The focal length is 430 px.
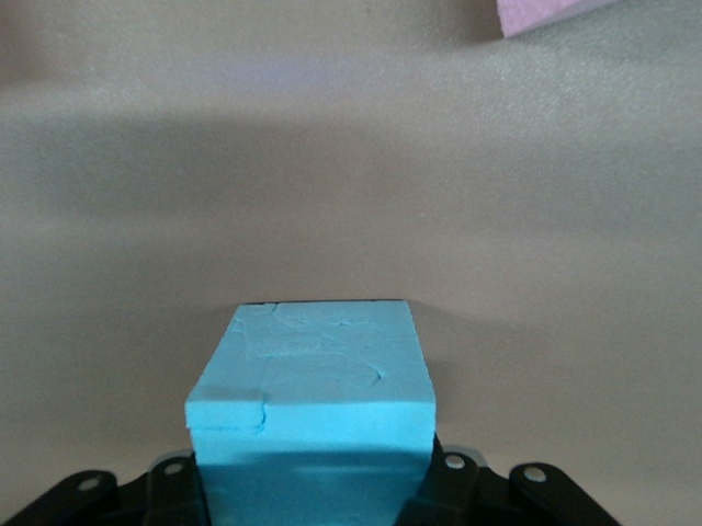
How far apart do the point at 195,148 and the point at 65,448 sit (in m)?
0.14

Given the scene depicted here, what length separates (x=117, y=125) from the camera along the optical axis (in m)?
0.14

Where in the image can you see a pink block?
(548, 14)

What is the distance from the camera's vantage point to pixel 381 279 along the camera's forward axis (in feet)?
0.50

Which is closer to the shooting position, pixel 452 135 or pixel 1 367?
pixel 452 135

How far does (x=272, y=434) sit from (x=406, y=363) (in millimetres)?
40

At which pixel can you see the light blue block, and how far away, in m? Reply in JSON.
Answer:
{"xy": [312, 384], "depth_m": 0.111}

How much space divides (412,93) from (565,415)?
5.49 inches

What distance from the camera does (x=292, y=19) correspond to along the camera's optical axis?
127 mm

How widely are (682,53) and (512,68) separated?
5.2 centimetres

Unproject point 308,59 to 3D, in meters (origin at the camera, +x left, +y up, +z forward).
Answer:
(0.014, 0.063, 0.130)

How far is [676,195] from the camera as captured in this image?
143 millimetres

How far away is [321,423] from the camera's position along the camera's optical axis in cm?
10.5

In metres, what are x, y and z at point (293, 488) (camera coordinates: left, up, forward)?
(0.016, -0.059, 0.112)

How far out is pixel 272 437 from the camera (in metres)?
0.11

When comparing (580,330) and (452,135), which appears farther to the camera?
(580,330)

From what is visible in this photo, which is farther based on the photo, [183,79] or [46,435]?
[46,435]

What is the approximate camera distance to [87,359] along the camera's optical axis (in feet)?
0.54

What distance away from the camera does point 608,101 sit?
0.13 m
